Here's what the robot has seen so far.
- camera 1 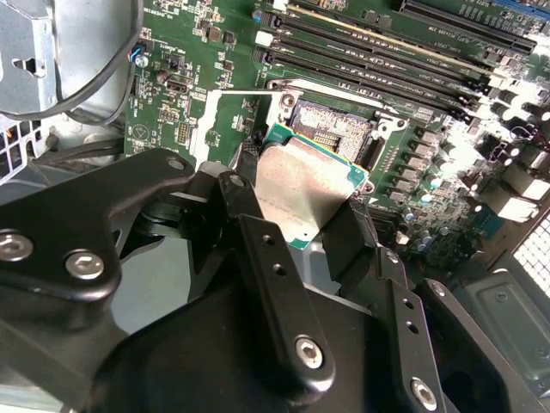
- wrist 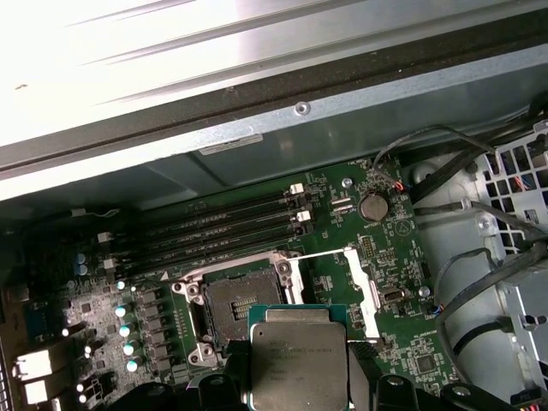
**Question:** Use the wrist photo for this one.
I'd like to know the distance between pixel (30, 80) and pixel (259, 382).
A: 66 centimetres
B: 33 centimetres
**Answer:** B

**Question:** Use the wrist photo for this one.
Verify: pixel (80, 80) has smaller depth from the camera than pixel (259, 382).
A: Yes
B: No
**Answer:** B

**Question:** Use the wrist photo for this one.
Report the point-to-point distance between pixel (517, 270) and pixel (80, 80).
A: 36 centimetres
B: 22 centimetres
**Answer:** A

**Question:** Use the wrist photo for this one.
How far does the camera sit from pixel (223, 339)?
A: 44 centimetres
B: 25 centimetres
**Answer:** B

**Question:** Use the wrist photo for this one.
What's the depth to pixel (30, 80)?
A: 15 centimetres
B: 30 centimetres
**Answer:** B

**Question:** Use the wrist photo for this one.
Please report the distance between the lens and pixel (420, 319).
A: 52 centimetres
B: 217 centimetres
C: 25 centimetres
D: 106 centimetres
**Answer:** C

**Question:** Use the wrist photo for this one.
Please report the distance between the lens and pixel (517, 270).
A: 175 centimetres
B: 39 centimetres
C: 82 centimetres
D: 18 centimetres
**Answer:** D

